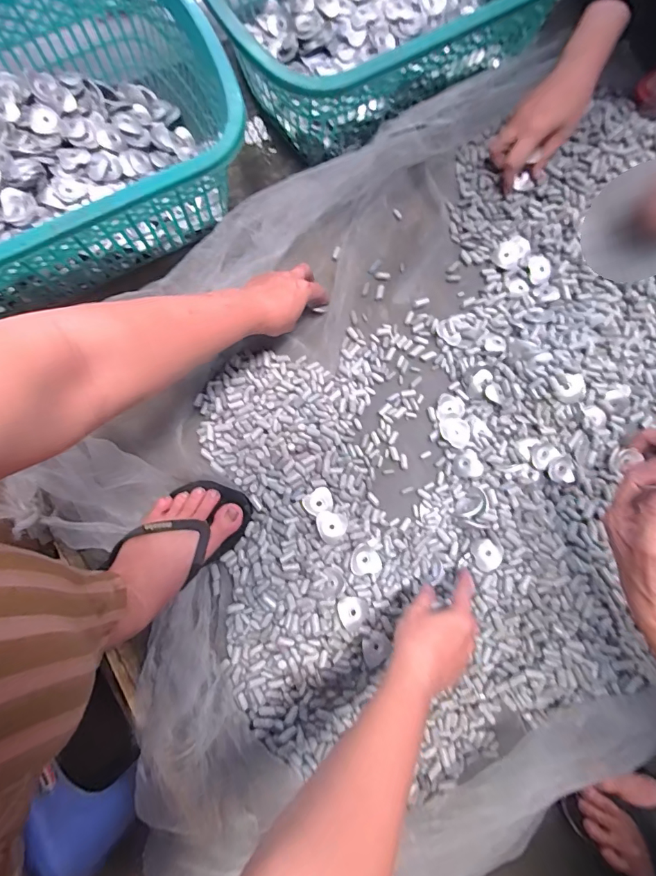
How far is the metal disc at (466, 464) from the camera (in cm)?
52.1
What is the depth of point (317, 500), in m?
0.493
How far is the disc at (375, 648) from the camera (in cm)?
47.6
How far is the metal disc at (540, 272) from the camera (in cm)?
57.2
